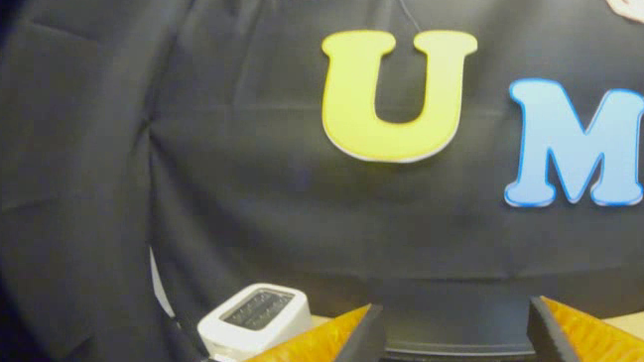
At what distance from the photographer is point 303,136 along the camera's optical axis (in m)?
0.73

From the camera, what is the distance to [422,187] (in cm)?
64.4

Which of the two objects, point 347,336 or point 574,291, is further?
point 574,291

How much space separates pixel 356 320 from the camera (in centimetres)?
13.8

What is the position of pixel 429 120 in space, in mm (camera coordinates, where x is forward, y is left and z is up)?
(637, -224, 148)

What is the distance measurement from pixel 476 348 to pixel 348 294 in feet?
1.41

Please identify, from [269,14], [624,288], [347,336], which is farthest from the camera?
[269,14]

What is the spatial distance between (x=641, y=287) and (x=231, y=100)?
1198mm

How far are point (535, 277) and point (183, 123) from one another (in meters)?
0.99

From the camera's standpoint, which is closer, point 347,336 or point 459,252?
point 347,336

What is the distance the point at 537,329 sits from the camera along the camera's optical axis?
105mm

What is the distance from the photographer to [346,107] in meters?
0.70

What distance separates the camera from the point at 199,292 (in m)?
0.87

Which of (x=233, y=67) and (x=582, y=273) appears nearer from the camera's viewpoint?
(x=582, y=273)

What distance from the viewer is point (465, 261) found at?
61.2 cm

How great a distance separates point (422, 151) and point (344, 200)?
20.9cm

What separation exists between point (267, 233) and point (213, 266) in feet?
0.79

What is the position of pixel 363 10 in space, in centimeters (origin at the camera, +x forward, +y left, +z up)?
(71.6, -6.9, 49.7)

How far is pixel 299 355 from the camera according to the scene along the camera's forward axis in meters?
0.11

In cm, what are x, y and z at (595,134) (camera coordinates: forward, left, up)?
(50.2, -59.4, 11.7)

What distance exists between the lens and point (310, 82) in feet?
2.44

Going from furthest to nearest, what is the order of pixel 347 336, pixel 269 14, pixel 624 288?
1. pixel 269 14
2. pixel 624 288
3. pixel 347 336

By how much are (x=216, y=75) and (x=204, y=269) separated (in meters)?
0.59
